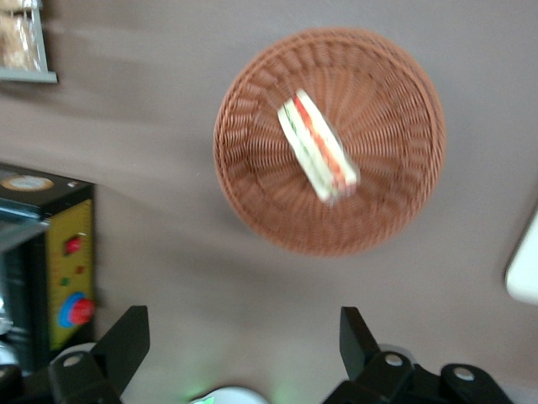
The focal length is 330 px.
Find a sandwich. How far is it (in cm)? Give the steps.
Position in the image: (319, 150)
Edges: (296, 158), (334, 135)
Span in the image = √((334 - 296)² + (158 - 135)²) = 44 px
Physical span ≈ 5.1 cm
Depth = focal length · physical span / span in the image = 330 · 5.1 / 44 = 38.2 cm
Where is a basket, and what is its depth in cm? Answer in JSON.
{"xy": [251, 202], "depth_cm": 47.3}
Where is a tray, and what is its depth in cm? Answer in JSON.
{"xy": [524, 268], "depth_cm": 49.4}
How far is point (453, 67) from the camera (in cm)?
41.8
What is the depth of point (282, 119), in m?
0.422
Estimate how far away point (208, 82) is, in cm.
45.9
